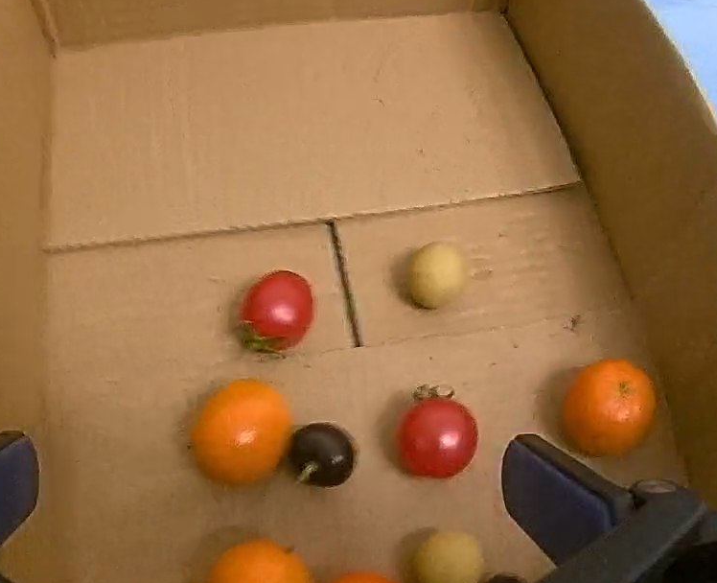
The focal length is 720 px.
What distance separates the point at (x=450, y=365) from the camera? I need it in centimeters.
About 30.7 centimeters.
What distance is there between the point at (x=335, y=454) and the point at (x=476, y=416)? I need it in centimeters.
It comes to 6.8 centimeters.
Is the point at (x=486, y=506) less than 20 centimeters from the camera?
nope
